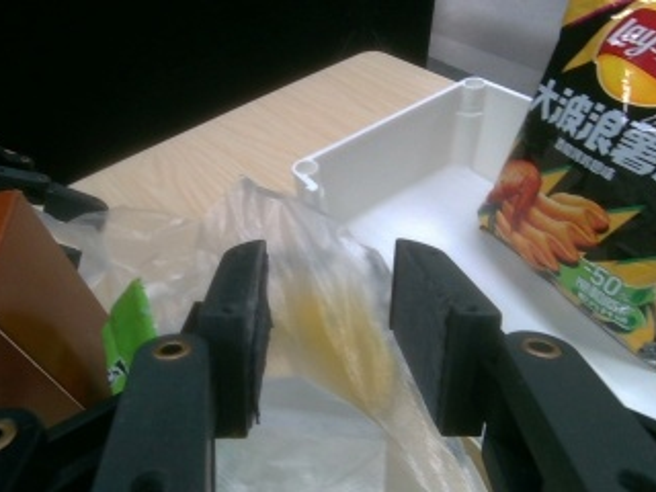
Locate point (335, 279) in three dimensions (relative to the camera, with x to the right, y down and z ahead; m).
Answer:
(0.003, 0.016, 0.213)

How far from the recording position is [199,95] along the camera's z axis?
1284mm

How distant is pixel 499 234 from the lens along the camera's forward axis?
0.336 meters

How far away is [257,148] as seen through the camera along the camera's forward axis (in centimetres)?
48.3

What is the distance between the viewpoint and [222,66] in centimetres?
127.5

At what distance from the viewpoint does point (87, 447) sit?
0.197ft

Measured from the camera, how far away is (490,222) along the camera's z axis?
13.47 inches

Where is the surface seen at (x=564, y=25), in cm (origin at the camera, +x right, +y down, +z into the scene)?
(14.0, -13.1, 27.6)

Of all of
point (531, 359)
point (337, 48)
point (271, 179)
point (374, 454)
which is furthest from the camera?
point (337, 48)

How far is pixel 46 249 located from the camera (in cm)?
16.0

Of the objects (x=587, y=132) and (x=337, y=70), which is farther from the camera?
(x=337, y=70)

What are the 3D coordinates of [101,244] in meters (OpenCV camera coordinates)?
(-0.146, -0.001, 0.275)

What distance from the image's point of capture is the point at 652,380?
282mm

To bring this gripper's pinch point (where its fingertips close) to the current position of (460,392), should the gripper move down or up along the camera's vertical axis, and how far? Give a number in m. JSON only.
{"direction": "down", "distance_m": 0.018}

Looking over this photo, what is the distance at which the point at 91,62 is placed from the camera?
1.057 metres

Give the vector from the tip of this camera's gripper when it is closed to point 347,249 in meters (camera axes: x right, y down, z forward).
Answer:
(0.010, -0.005, 0.115)

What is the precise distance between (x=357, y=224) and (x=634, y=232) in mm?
193

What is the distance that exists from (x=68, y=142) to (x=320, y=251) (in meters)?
1.185

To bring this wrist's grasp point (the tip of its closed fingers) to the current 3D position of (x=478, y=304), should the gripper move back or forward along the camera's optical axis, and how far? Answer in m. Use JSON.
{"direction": "back", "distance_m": 0.036}

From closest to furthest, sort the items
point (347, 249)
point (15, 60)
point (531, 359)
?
point (531, 359) → point (347, 249) → point (15, 60)

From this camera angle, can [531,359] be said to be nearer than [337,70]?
Yes

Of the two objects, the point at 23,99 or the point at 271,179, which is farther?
the point at 23,99

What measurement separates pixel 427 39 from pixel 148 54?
778mm

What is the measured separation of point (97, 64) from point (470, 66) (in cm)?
144.7

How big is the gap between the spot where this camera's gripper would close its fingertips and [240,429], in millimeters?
47

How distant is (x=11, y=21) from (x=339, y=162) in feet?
3.285

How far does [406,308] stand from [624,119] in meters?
0.214
